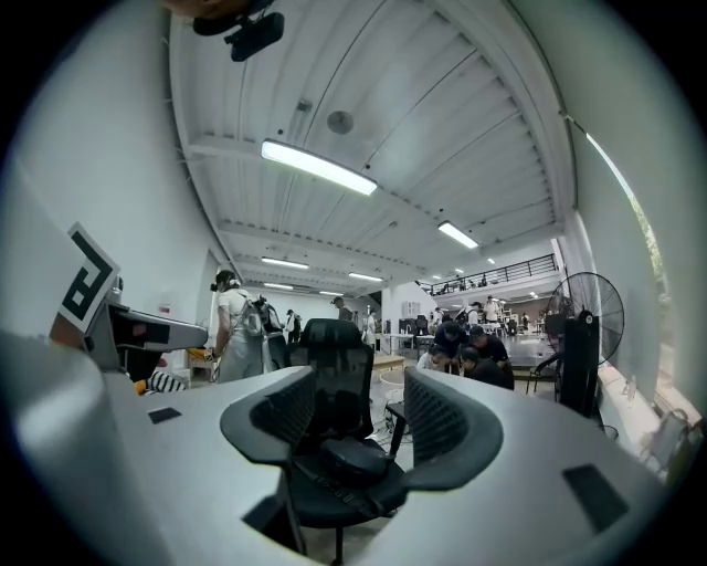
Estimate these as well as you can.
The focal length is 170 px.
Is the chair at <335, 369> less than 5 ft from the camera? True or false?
True.
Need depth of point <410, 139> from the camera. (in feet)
4.7 ft.
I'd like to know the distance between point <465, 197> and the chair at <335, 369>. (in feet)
9.5 ft.
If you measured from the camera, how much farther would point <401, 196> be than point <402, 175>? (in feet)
1.3 ft.
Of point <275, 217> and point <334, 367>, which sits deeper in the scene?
Point <275, 217>.
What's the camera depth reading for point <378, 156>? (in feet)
5.5 ft.
